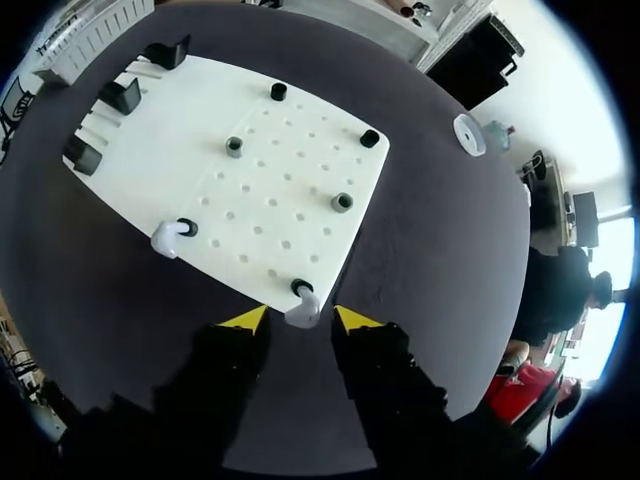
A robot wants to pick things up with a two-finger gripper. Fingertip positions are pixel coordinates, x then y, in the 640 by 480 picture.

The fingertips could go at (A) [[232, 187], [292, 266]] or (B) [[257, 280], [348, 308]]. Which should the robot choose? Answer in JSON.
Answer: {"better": "B", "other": "misses"}

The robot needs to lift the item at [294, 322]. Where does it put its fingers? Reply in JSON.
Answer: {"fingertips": [[270, 292], [331, 310]]}

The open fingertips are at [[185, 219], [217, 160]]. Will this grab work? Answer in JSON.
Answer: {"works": false, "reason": "finger_hits_object"}

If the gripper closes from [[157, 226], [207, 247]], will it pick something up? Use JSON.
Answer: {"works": true}

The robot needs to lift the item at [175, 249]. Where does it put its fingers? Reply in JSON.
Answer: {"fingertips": [[143, 222], [224, 257]]}

